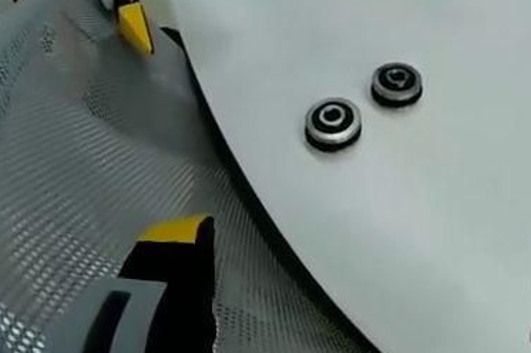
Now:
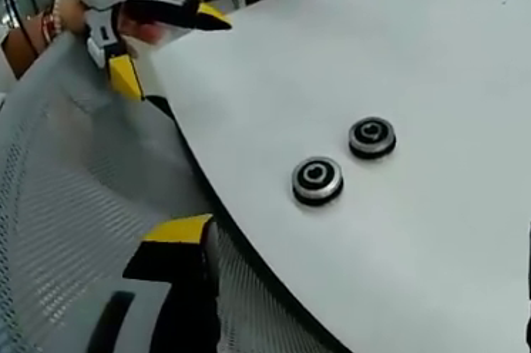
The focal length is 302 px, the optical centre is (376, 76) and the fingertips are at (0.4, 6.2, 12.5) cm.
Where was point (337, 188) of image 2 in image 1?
[354, 135]
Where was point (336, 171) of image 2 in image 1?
[355, 116]
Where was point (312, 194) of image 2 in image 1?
[326, 138]
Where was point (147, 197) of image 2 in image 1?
[148, 133]
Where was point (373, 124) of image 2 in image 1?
[400, 70]
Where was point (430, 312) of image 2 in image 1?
[438, 286]
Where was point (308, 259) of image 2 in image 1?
[314, 211]
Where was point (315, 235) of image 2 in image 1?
[324, 185]
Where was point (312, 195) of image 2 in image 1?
[326, 140]
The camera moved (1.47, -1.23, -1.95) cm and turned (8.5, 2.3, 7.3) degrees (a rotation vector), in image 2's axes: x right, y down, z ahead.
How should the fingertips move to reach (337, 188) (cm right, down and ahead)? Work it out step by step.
Same point in image 1: (354, 135)
Lens distortion: too large to triangulate
Depth: about 23.0 cm
Right of the camera: about -3.1 cm
Down from the camera: about 9.1 cm
From the fingertips = (right, down, depth) - fingertips = (-3.1, 9.1, 23.0) - (0.4, 6.2, 12.5) = (-3.5, 2.9, 10.5) cm
Between the fingers? no
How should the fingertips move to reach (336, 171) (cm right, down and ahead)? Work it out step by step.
Same point in image 1: (355, 116)
Lens distortion: too large to triangulate
Depth: about 23.8 cm
Right of the camera: about -3.2 cm
Down from the camera: about 7.9 cm
From the fingertips = (right, down, depth) - fingertips = (-3.2, 7.9, 23.8) - (0.4, 6.2, 12.5) = (-3.6, 1.7, 11.3) cm
Between the fingers? no
